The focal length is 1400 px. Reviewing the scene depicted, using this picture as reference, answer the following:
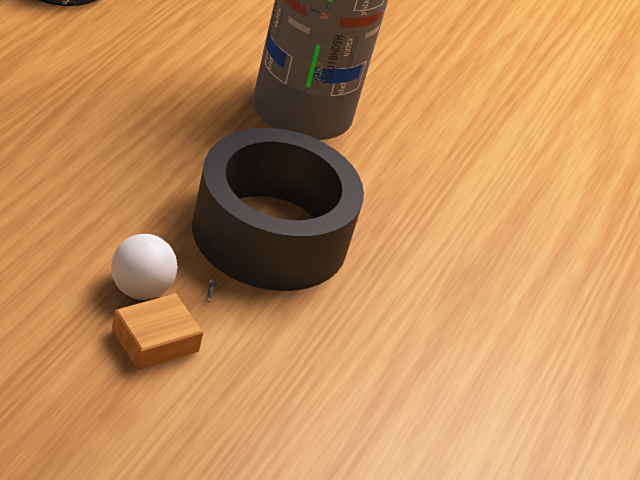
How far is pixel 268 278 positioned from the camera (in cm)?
88.1

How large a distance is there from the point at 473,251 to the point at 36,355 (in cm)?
31.3

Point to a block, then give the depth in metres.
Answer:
[157,331], 0.815 metres

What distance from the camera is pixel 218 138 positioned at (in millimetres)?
988

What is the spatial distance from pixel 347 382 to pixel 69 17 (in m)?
0.389

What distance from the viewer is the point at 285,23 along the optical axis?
95.9cm

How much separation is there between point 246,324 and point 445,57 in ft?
1.187

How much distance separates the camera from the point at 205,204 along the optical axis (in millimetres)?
880

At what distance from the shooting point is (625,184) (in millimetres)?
1052

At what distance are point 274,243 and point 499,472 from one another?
7.59 inches

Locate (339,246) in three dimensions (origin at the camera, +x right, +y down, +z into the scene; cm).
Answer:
(1.2, 0.4, 88.7)

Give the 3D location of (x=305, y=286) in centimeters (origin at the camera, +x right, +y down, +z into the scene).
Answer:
(-0.9, 3.0, 89.3)

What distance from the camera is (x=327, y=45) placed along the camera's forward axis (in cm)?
95.4

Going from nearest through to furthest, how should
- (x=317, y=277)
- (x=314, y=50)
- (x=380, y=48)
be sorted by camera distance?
(x=317, y=277) < (x=314, y=50) < (x=380, y=48)

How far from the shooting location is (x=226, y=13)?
110.5 cm

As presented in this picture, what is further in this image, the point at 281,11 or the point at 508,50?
the point at 508,50

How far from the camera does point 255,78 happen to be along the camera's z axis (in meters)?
1.050

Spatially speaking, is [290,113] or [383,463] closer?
[383,463]
